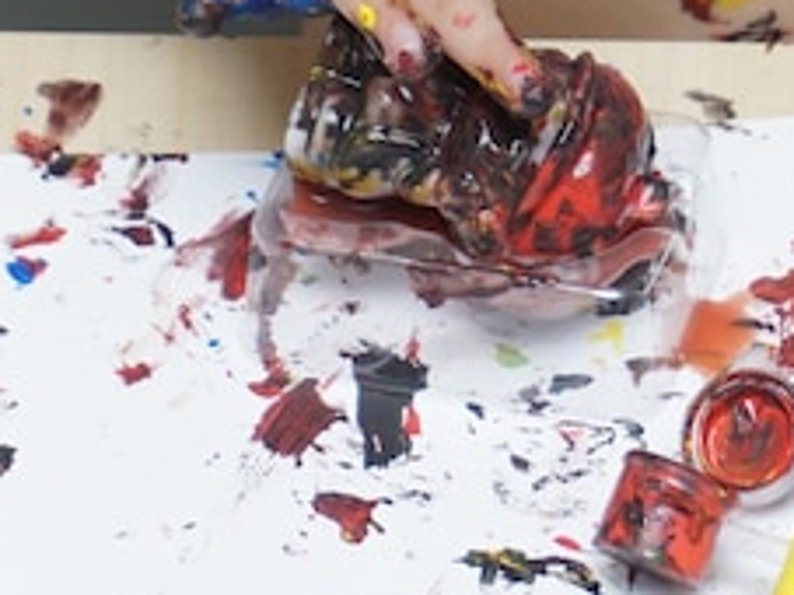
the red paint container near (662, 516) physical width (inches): 1.1
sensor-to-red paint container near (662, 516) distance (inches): 33.9
